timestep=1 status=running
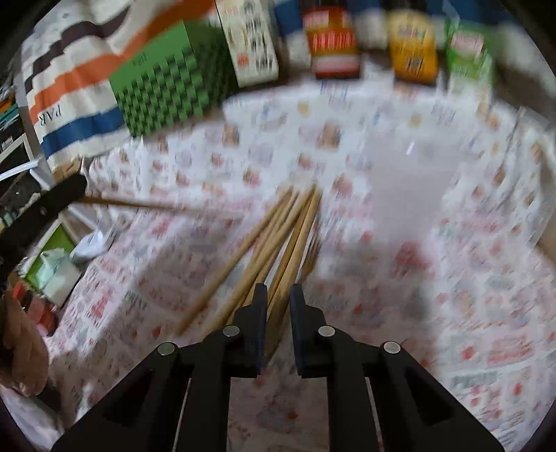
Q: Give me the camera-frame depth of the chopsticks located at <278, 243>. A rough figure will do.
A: The camera is 23 centimeters from the chopsticks located at <278, 243>.
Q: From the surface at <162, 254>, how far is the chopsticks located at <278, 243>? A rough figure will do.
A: My estimate is 16 centimeters.
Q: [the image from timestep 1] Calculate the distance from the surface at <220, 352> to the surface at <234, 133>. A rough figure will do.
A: Straight line: 27 centimeters.
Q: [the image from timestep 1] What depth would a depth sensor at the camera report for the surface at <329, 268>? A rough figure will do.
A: Close to 20 centimeters.
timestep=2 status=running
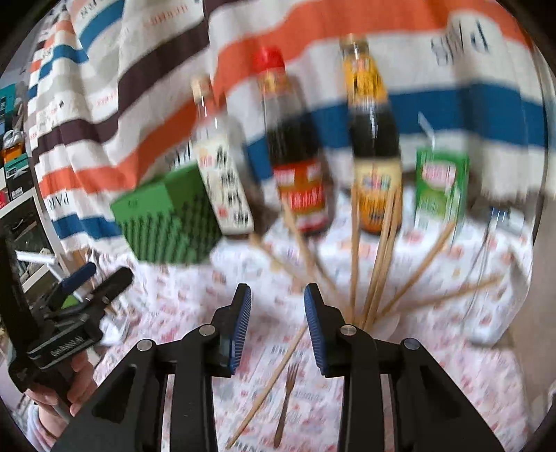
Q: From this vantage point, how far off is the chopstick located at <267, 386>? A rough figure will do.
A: About 24 centimeters from the camera.
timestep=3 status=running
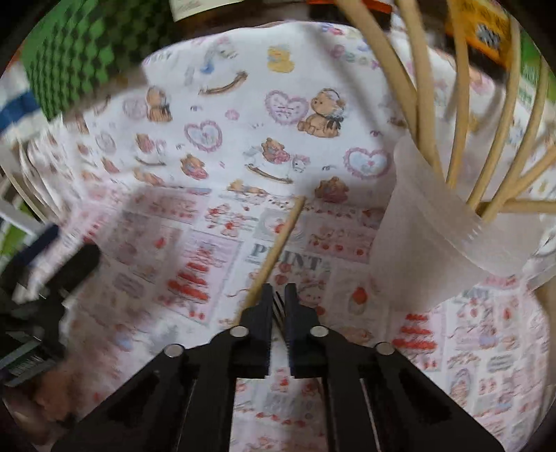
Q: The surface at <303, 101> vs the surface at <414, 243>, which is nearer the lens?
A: The closer one is the surface at <414, 243>.
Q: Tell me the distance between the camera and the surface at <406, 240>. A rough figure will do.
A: Its depth is about 9 centimeters.
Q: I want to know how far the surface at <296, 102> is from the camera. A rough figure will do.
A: Depth: 12 centimeters.
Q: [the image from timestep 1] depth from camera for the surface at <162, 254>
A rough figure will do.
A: Estimated at 26 centimeters.
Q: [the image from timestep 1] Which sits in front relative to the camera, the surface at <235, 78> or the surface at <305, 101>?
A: Pretty sure it's the surface at <305, 101>.
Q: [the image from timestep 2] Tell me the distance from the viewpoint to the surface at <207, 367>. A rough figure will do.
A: 6 centimeters or so.
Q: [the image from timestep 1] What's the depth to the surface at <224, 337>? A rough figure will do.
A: 7 centimeters.
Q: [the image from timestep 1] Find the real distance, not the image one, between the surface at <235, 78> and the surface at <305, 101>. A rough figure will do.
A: Around 13 centimeters.
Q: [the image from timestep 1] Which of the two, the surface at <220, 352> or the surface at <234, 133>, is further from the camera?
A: The surface at <234, 133> is further.
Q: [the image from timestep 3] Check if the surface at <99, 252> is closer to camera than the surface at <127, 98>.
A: yep
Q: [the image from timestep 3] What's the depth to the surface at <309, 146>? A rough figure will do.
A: About 15 centimeters.
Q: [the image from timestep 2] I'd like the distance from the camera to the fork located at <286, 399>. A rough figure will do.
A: Estimated at 22 centimeters.
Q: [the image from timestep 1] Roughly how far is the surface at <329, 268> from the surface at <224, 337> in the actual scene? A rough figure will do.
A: About 15 centimeters, straight-line.
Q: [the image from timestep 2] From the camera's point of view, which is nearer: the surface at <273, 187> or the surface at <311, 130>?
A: The surface at <311, 130> is nearer the lens.
